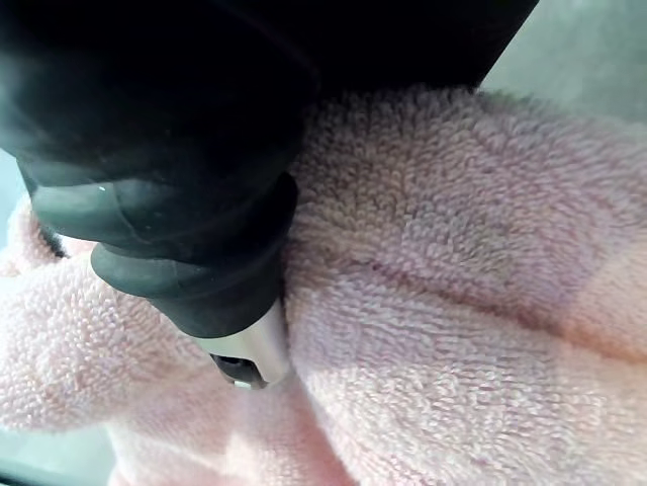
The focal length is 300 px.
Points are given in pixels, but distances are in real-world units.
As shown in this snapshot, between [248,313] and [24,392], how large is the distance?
6.1cm

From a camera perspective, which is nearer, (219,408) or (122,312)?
(122,312)

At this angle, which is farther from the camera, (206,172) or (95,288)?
(95,288)

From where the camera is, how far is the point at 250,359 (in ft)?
0.248

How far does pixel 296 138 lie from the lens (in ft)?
0.207

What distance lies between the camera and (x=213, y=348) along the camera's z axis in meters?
0.070

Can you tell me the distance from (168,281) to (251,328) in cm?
2.0

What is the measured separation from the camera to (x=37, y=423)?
75 mm

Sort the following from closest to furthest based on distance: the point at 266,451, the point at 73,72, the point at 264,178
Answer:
1. the point at 73,72
2. the point at 264,178
3. the point at 266,451

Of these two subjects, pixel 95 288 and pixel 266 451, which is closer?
pixel 95 288

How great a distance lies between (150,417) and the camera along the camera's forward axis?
0.097 metres

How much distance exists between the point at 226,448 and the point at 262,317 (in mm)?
66

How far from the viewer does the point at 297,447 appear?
0.315ft

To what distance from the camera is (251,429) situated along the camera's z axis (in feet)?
0.327

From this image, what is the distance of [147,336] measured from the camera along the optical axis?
0.078 m

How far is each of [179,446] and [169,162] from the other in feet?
0.337

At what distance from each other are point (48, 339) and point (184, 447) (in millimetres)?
59

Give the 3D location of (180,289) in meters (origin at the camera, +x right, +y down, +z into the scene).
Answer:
(-0.027, 0.007, 0.062)

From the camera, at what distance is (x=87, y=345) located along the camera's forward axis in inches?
2.97

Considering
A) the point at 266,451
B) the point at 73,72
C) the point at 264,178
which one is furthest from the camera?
the point at 266,451

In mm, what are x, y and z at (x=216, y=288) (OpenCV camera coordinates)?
(-20, 6, 62)

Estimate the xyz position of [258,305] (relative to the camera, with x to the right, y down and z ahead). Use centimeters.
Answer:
(-1.2, 1.0, 6.6)

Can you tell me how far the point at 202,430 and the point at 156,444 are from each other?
2.0 cm
